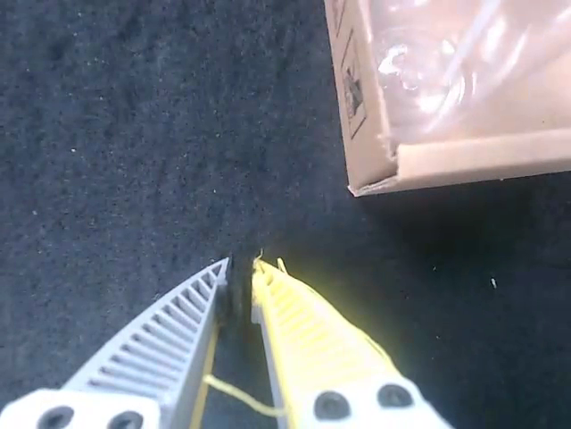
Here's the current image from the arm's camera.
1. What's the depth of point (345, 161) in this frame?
5.5 in.
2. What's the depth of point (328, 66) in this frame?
5.6 in.
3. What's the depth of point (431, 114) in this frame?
5.5 in.
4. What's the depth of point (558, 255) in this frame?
5.4 in.
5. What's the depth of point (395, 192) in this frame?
5.5 in.
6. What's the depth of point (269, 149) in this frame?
5.5 in.
